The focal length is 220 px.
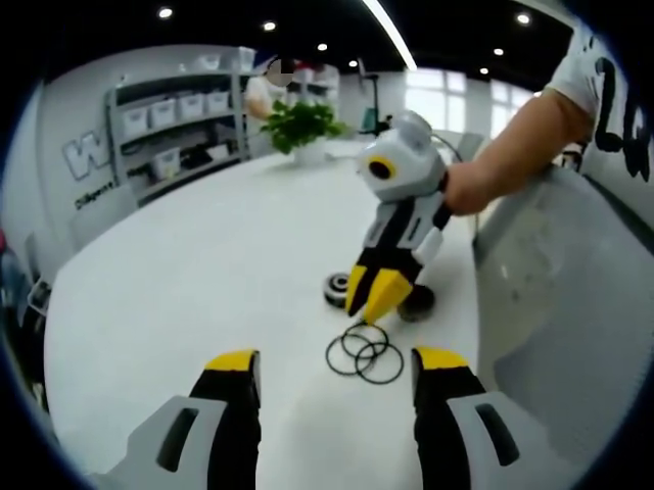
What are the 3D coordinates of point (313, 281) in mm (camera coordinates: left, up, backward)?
(24, -39, -269)

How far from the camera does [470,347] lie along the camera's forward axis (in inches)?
6.61

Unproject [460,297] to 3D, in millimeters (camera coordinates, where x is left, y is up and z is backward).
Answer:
(-155, -57, -226)

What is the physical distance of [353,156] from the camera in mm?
1032

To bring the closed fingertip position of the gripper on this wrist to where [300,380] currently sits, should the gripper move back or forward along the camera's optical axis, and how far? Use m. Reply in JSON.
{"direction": "forward", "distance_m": 0.045}

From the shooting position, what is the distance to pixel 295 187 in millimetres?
618

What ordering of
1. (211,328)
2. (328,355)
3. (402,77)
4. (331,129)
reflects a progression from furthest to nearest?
(402,77)
(331,129)
(211,328)
(328,355)

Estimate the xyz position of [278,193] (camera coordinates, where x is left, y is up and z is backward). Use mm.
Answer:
(152, 160, -584)

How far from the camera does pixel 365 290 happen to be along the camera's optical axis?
0.663ft

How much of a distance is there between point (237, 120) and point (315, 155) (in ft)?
6.154

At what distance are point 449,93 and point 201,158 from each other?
16.036ft

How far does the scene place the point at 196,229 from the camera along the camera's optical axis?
1.411ft

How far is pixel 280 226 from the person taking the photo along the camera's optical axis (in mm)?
404

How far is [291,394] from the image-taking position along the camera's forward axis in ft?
0.487

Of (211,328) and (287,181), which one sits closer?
(211,328)

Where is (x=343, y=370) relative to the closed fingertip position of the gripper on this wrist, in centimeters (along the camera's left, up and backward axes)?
(-0.6, -4.5, -5.2)

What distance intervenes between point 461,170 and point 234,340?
0.303 m

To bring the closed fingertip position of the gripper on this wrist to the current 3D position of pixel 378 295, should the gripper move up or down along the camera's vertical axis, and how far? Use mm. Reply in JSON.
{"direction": "up", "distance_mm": 22}

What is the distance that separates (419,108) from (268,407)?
5.289m

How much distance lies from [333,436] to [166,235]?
54.2 centimetres

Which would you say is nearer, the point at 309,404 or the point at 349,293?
the point at 309,404

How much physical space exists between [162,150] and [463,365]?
291.9cm

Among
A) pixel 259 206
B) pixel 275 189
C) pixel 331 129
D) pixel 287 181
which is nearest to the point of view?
pixel 259 206

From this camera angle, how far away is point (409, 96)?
374.9 centimetres

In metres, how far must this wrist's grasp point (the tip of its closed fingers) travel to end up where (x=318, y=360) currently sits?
0.075

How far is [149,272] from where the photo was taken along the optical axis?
11.74 inches

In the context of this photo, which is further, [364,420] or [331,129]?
[331,129]
